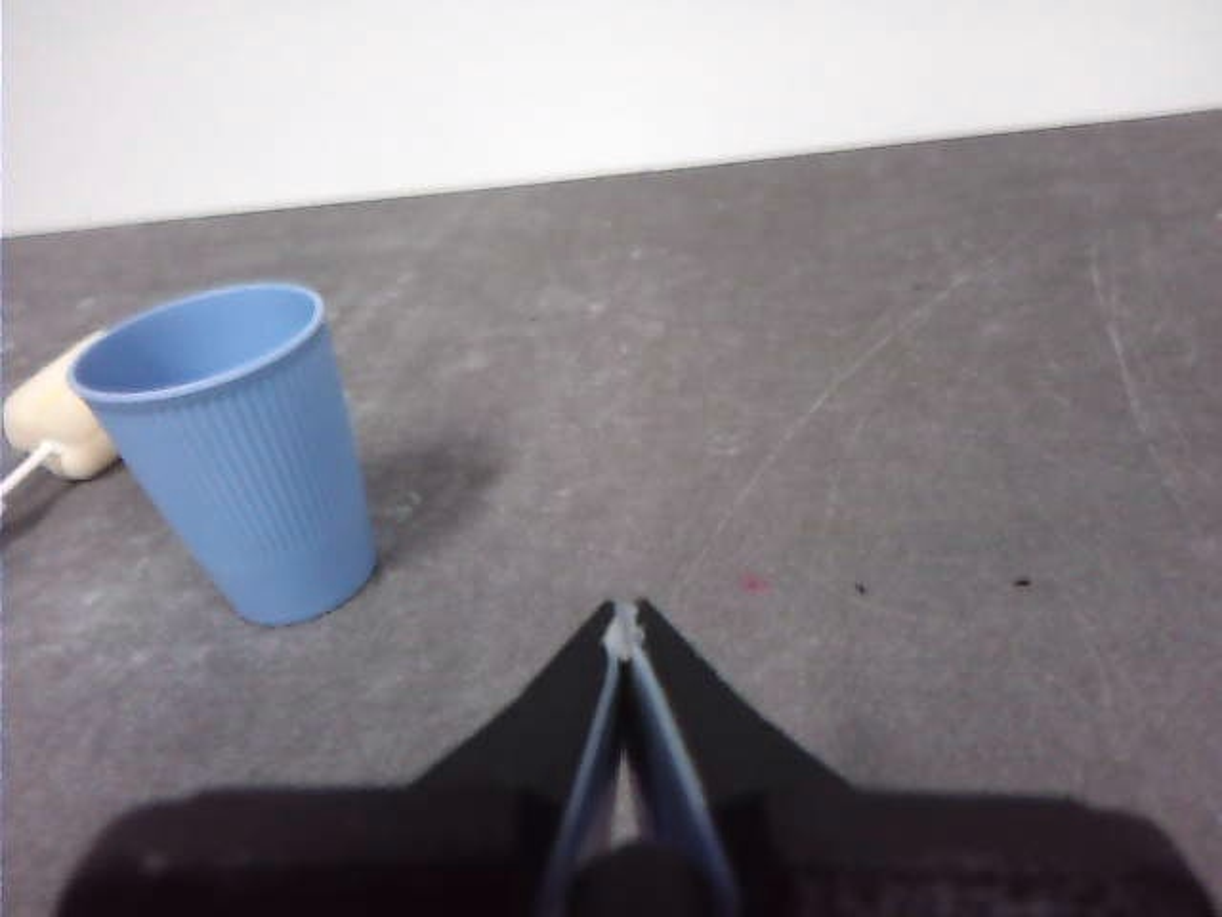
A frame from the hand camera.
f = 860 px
the cup tip-to-tip length: 4.8 inches
depth to the cup: 10.5 inches
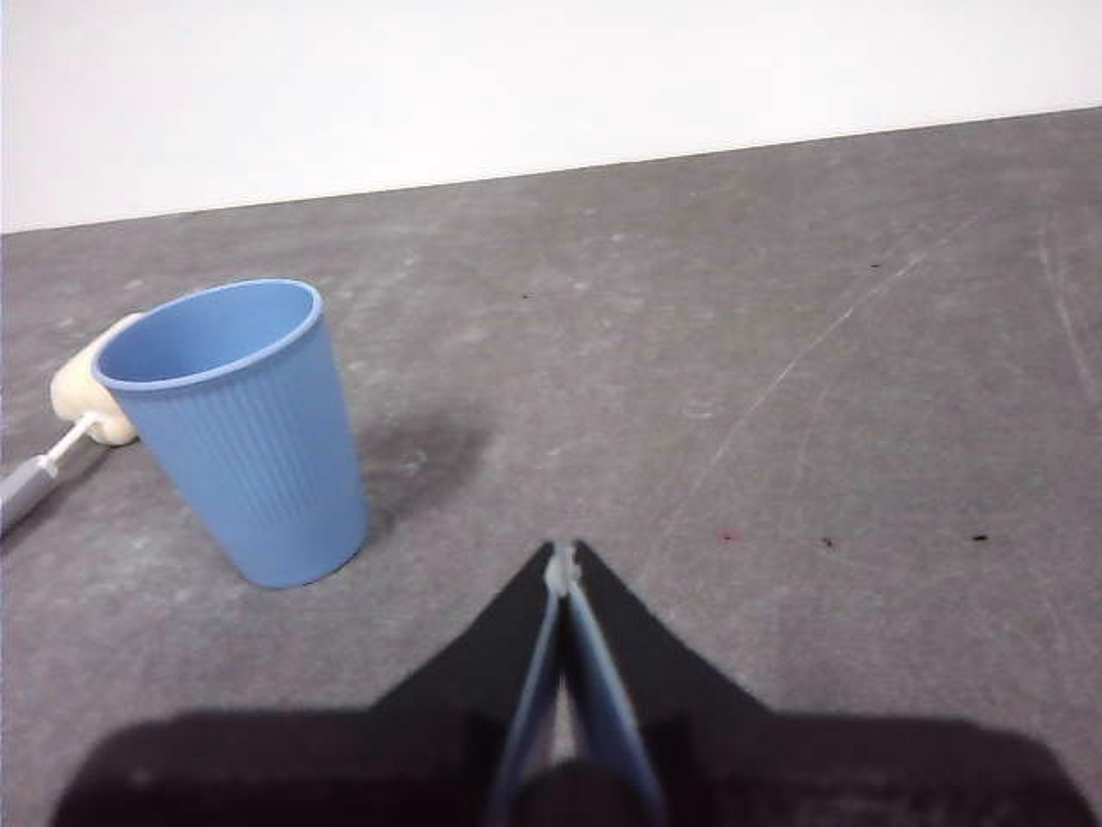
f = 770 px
depth to the cup: 10.6 inches
